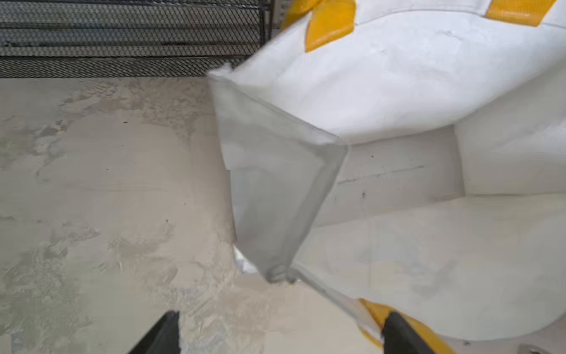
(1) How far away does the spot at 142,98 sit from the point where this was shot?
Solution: 34.7 centimeters
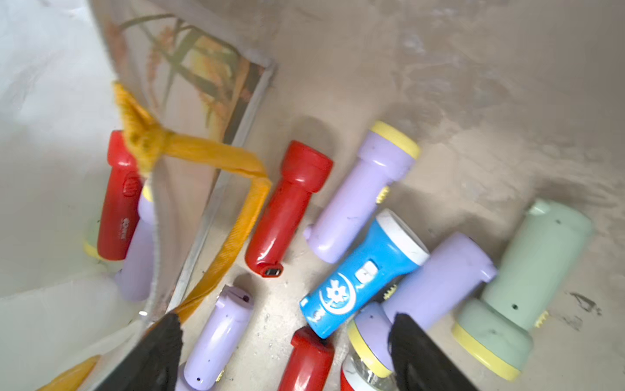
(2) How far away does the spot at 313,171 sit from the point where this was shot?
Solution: 25.7 centimeters
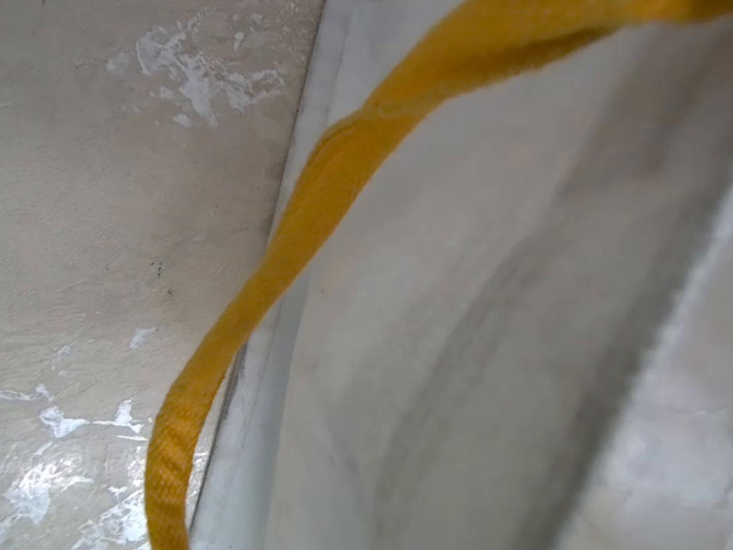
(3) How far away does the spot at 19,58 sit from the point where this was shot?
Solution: 20.2 centimeters
